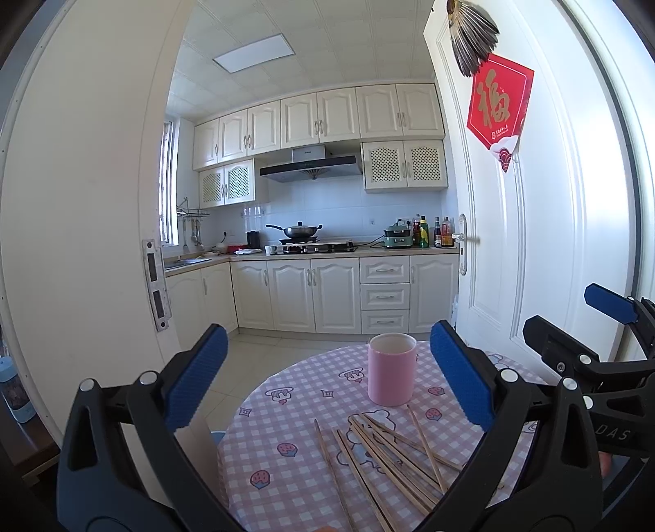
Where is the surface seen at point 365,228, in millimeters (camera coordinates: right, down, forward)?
(359, -232, 2486)

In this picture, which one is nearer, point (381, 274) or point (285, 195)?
point (381, 274)

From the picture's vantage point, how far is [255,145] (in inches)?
87.95

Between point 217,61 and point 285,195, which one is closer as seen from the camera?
point 217,61

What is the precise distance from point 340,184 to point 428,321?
1.535 metres

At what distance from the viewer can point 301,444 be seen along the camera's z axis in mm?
281

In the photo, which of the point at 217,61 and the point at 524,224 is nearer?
the point at 524,224

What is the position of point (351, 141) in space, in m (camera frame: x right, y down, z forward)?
(0.196, -0.986, 2.097)

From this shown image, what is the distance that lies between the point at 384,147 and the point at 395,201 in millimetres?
556

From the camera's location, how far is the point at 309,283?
6.908 feet

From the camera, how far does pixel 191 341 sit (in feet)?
5.341

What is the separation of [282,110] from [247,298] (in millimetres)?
1823

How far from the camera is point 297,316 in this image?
85.66 inches

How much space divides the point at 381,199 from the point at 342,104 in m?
0.997

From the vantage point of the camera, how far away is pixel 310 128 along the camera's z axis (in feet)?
6.909

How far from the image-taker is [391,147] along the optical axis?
208.0 centimetres

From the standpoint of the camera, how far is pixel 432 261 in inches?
73.46
